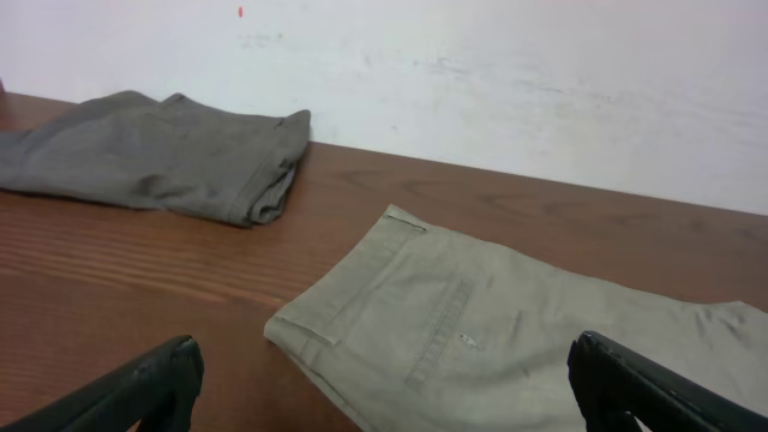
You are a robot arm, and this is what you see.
Prompt: tcp to the khaki shorts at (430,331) along the approach axis, how far
Response: 17.4 centimetres or so.

Prompt: Could you work out how far sideways the hand needs to shift to line up with the khaki shorts?
Response: That's 3.6 centimetres to the right.

